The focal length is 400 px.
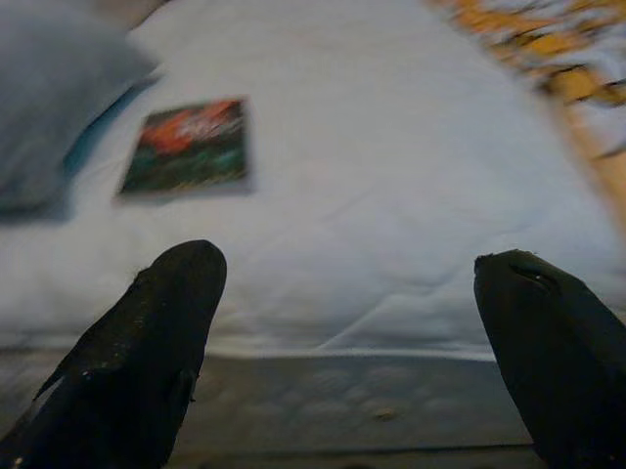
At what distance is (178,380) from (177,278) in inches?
0.74

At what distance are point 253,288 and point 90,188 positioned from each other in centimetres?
22.6

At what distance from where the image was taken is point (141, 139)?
504 mm

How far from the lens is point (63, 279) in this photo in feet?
1.232

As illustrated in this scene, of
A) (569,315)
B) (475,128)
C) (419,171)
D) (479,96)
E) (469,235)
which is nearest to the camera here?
(569,315)

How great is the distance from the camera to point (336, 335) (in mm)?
374

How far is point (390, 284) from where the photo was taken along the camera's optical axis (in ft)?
1.203

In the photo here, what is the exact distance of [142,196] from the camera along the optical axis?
0.425m

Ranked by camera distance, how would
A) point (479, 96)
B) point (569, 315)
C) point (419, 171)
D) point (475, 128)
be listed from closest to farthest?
point (569, 315) → point (419, 171) → point (475, 128) → point (479, 96)

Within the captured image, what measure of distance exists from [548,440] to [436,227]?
32.7cm

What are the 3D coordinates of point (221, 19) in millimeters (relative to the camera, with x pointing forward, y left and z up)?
(952, 226, 522)

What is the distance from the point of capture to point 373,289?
367 mm

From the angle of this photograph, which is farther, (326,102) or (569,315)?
(326,102)

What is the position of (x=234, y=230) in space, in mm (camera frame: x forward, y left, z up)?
(394, 80, 7)

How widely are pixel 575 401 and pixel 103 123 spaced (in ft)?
2.021

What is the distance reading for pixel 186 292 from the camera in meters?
0.078

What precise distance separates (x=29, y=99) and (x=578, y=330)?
50.3 cm

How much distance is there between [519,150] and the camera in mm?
461

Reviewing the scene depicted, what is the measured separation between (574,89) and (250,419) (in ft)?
1.837

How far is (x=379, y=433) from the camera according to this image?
1.628ft

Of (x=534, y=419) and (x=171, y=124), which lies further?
(x=171, y=124)

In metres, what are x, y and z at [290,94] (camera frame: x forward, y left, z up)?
(0.603, 0.040, 0.216)

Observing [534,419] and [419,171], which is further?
[419,171]
